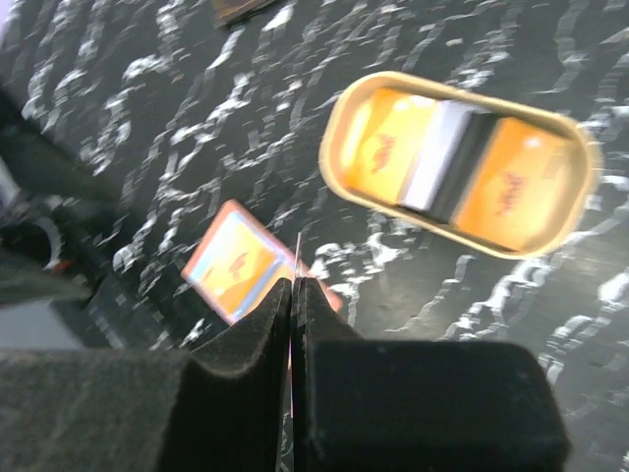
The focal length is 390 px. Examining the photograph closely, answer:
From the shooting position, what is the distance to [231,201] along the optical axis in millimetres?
405

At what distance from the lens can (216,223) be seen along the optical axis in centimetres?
40.8

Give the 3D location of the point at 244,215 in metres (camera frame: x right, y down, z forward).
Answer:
(-0.073, -0.024, 0.396)

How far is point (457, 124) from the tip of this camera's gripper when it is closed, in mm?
211

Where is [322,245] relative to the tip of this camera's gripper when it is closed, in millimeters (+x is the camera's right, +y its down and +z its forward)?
(15, -11, 221)

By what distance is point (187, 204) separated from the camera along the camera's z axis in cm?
43.2

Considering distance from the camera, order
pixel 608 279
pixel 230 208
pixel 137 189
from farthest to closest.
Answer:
pixel 137 189, pixel 230 208, pixel 608 279

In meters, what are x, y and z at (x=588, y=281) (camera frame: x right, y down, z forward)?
(0.206, 0.032, 0.288)

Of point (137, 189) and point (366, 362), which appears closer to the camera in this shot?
point (366, 362)

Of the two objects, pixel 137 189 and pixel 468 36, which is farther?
pixel 137 189

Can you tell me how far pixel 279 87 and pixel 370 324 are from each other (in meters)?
0.244

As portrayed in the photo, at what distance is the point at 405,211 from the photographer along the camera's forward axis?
31.1 cm

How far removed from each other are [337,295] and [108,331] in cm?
32.2

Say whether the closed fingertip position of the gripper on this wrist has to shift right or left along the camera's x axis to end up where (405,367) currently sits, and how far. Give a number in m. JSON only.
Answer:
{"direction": "right", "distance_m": 0.016}

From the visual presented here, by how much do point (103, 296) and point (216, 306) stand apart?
187mm

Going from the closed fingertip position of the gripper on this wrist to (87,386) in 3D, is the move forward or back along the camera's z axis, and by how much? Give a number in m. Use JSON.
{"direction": "back", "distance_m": 0.118}

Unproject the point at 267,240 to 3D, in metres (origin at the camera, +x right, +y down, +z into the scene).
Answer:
(-0.047, 0.001, 0.387)

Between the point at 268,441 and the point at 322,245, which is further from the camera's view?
the point at 322,245

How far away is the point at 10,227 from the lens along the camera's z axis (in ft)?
1.503

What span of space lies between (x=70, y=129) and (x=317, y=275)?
1.282ft

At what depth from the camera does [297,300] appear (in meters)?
0.114

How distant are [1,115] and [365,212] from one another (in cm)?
27.1

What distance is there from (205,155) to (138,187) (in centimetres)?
10.6

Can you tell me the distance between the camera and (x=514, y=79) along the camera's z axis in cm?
30.0

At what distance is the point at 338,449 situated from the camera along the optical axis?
0.029 m

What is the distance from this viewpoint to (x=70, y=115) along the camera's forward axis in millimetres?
500

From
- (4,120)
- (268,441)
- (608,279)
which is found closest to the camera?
(268,441)
